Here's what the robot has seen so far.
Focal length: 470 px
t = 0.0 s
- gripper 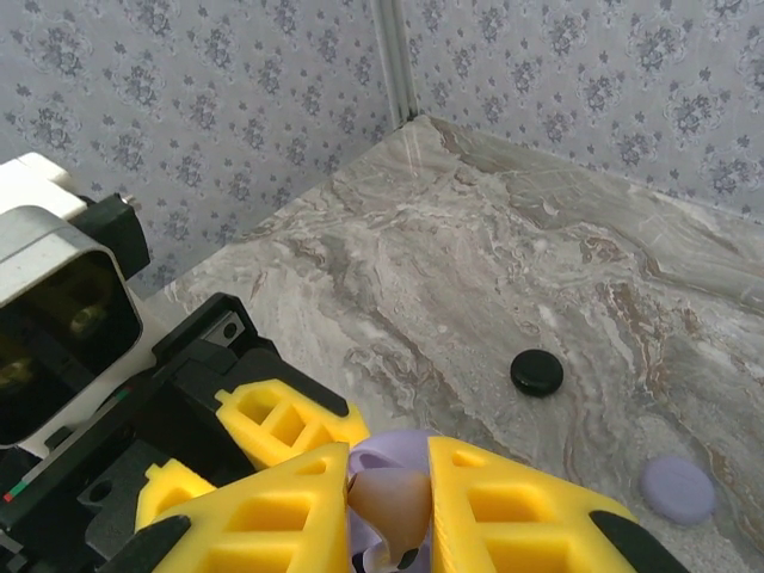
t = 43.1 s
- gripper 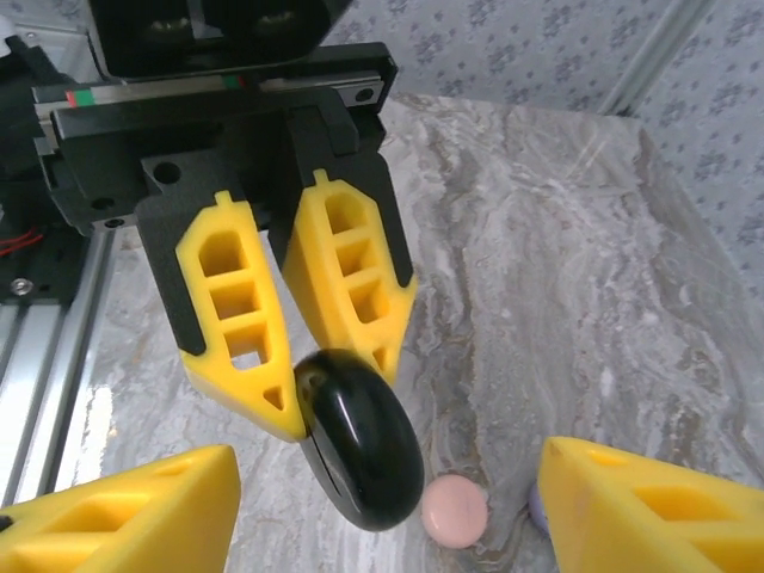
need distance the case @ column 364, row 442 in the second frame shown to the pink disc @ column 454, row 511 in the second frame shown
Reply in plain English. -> About 26.7 cm, straight-line.
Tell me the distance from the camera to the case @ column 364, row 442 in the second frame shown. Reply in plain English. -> Depth: 10.2 cm.
